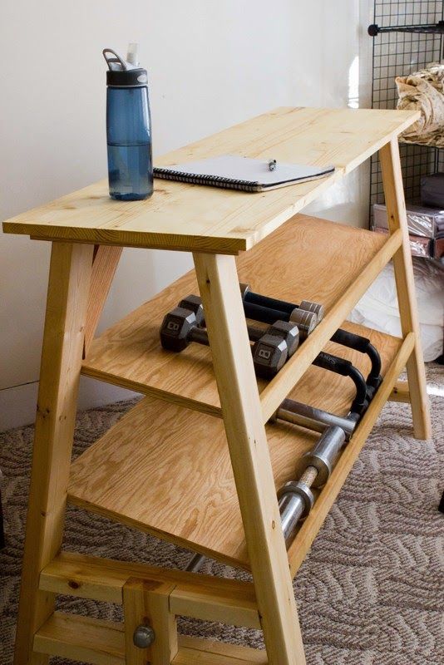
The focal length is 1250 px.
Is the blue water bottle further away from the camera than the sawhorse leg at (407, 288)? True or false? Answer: false
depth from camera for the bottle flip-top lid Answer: roughly 1.96 metres
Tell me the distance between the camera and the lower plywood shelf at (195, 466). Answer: roughly 2.33 metres
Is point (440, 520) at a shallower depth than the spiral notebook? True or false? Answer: false
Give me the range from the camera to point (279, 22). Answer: roughly 3.22 metres
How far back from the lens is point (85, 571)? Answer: roughly 2.13 metres
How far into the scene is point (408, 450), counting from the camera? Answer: roughly 2.93 metres
